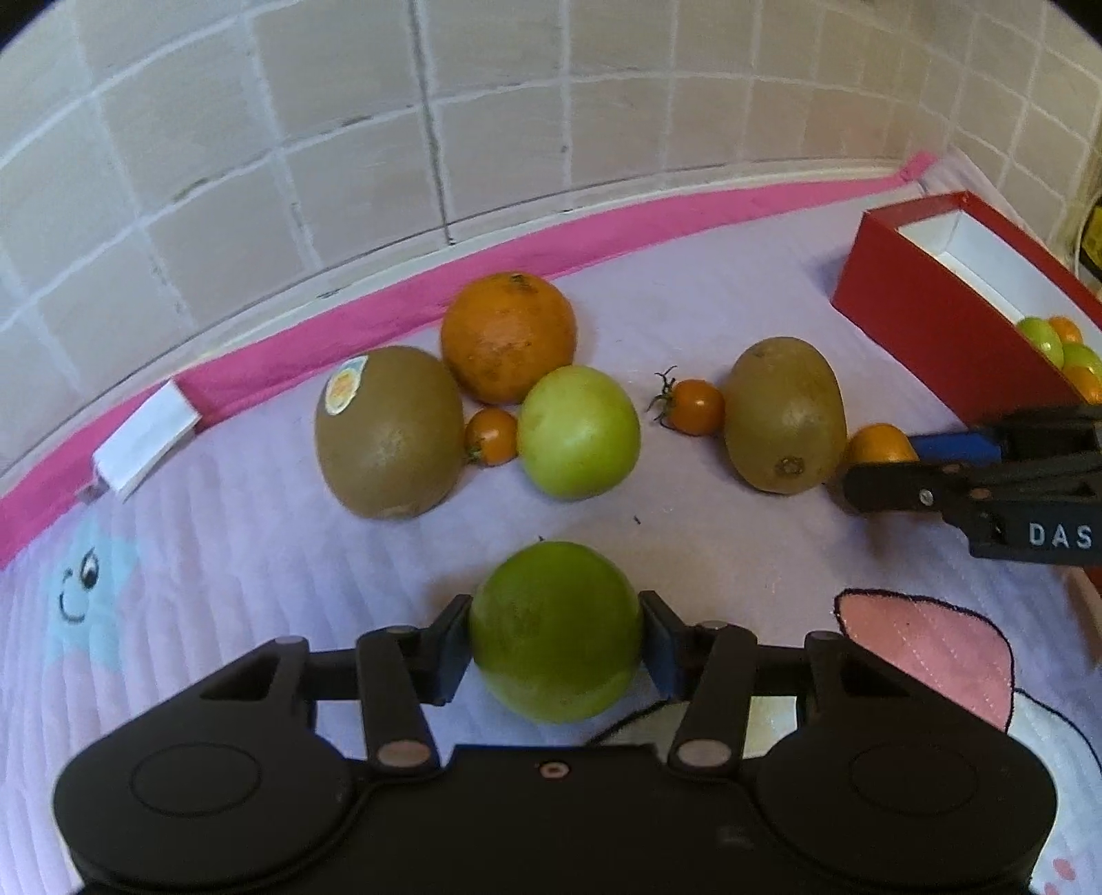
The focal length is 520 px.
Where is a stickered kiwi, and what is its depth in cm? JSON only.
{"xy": [389, 429], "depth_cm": 16.7}
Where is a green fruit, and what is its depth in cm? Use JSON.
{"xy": [557, 630], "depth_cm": 11.7}
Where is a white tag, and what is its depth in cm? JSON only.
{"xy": [145, 440], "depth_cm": 19.0}
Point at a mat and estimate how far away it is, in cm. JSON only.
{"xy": [206, 586], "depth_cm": 16.9}
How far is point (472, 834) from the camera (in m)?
0.05
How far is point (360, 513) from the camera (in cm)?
17.7
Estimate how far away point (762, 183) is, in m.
0.33
